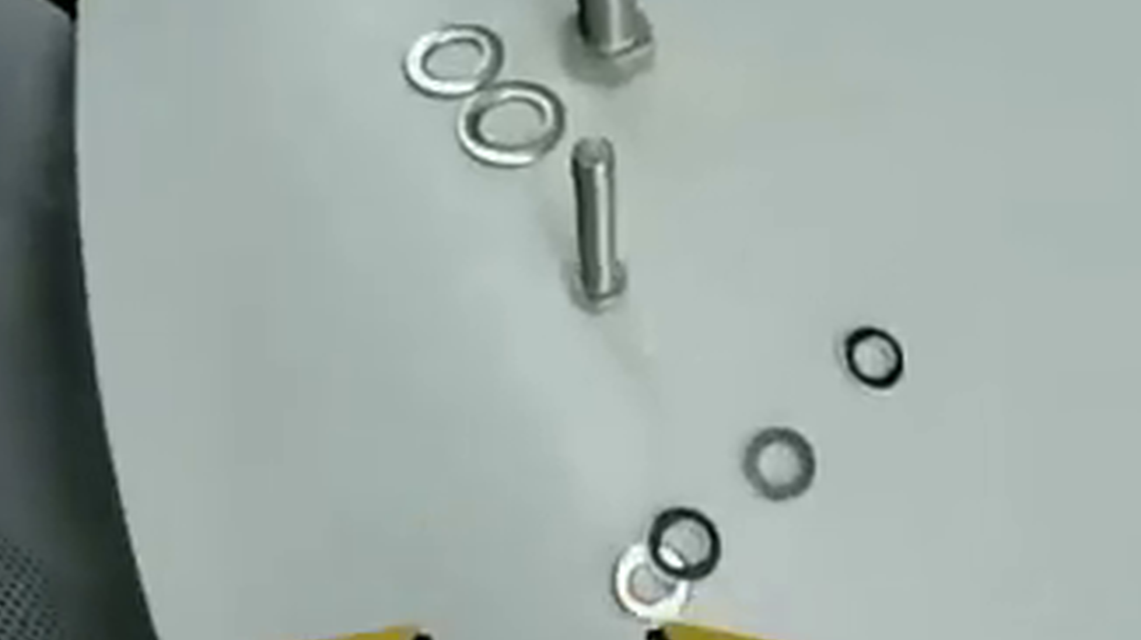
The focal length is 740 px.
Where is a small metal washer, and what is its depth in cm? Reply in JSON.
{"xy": [505, 155], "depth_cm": 23.4}
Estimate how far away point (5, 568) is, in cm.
18.4
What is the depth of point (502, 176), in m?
0.232
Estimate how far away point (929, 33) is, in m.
0.243
